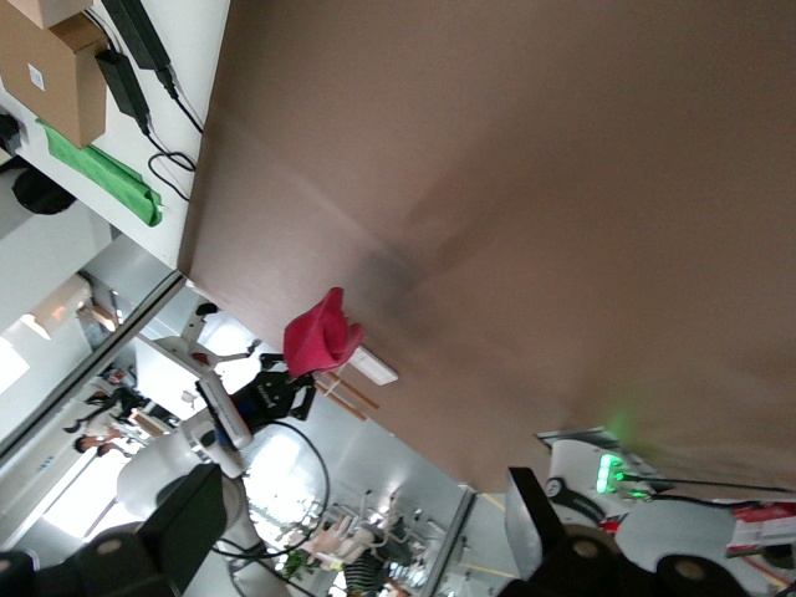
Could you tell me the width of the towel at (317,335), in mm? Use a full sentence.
The towel at (317,335) is approximately 120 mm in width.

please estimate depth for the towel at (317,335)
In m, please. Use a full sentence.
Relative to the camera, the towel at (317,335) sits at a depth of 0.724 m.

